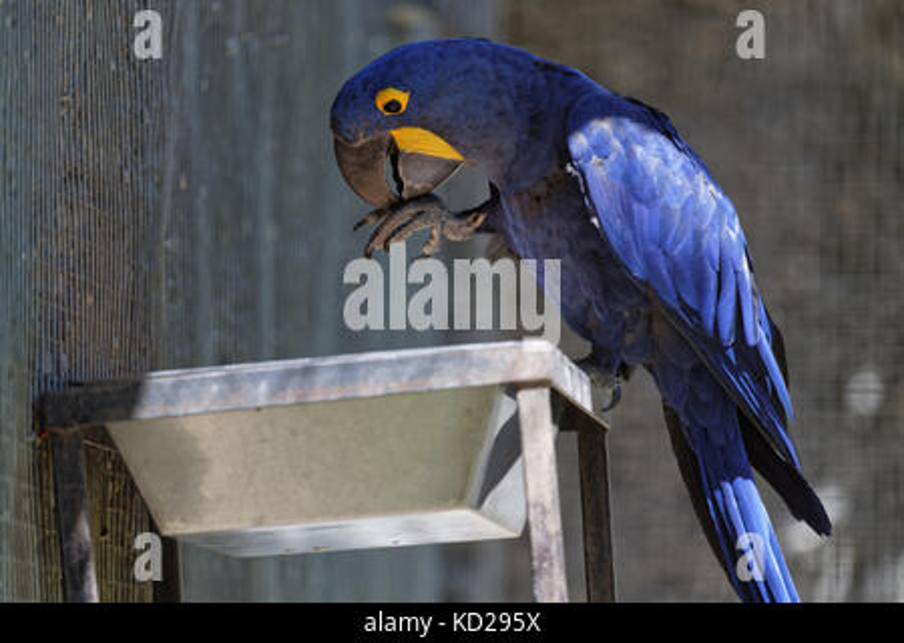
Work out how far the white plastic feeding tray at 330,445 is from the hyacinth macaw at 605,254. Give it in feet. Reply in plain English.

It's about 1.4 ft.

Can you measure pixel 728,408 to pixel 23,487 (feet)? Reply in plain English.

I get 2.1 ft.

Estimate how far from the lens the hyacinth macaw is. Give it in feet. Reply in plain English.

The hyacinth macaw sits about 5.4 ft away.

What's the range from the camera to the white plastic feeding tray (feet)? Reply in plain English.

Somewhere near 4.2 ft.

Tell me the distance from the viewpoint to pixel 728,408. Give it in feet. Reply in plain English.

5.4 ft, roughly.

